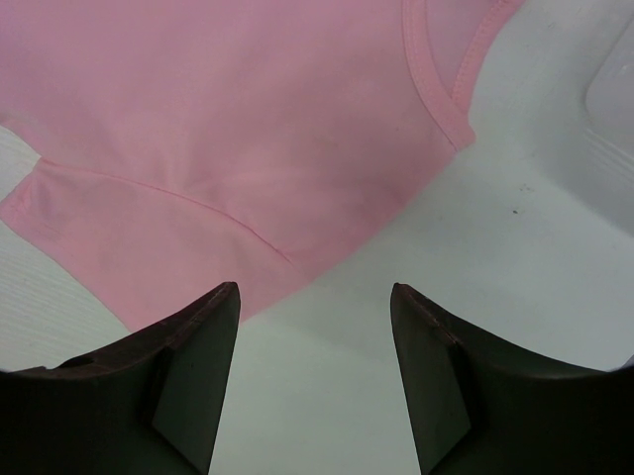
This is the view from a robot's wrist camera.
sideways move to the pink cloth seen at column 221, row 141 (cm; count right as positive):
-5.6
fingers to the pink cloth forward along the tool axis (cm):
11.2
